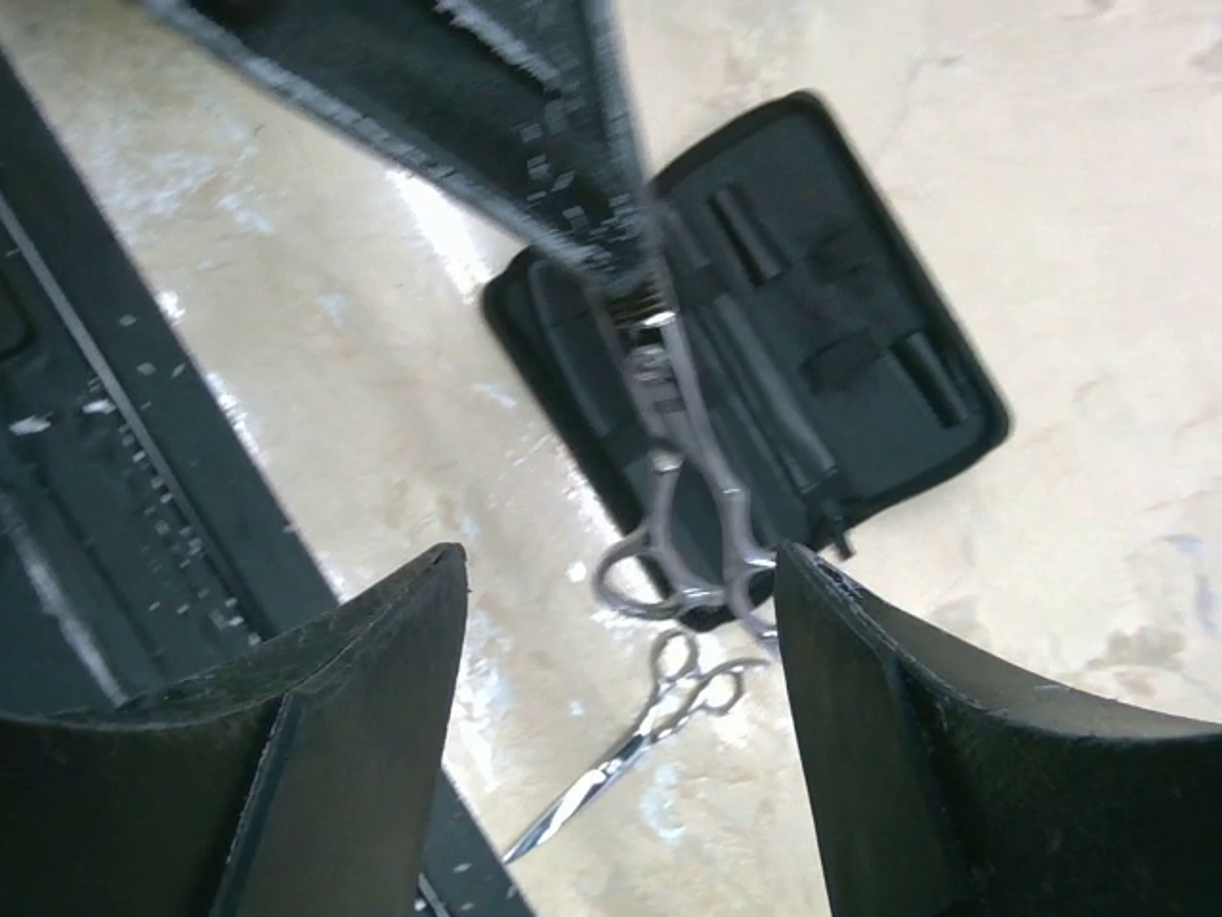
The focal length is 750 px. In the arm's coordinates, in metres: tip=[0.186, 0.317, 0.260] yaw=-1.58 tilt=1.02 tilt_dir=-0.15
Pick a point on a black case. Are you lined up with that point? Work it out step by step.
Black case: pixel (816, 314)
Spot straight below the gripper: (518, 563)
Gap right in the picture: about 0.153 m
Gap up in the picture: about 0.132 m
Picture right, in the arm's axes = (cos(yaw), sin(yaw)) = (cos(-1.58), sin(-1.58)) = (-0.009, -1.000)
Picture up, in the arm's axes = (-sin(yaw), cos(yaw)) = (1.000, -0.009)
Move = gap right * picture right + gap up * picture up = 0.153 * (-0.009, -1.000) + 0.132 * (1.000, -0.009) = (0.131, -0.154) m
New position = tip + move = (0.186, 0.317) + (0.131, -0.154) = (0.317, 0.163) m
Distance to move = sqrt(0.131^2 + (-0.154)^2) = 0.202 m
Lined up (within 0.02 m)? 0.202 >= 0.02, so no
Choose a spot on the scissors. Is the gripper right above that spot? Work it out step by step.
Scissors: pixel (718, 688)
Spot straight below the gripper: (518, 563)
Gap right in the picture: about 0.109 m
Gap up in the picture: about -0.067 m
Picture right, in the arm's axes = (cos(yaw), sin(yaw)) = (cos(-1.58), sin(-1.58)) = (-0.009, -1.000)
Picture up, in the arm's axes = (-sin(yaw), cos(yaw)) = (1.000, -0.009)
Move = gap right * picture right + gap up * picture up = 0.109 * (-0.009, -1.000) + (-0.067) * (1.000, -0.009) = (-0.068, -0.108) m
New position = tip + move = (0.186, 0.317) + (-0.068, -0.108) = (0.118, 0.209) m
Distance to move = sqrt((-0.068)^2 + (-0.108)^2) = 0.128 m
Lined up (within 0.02 m)? 0.128 >= 0.02, so no
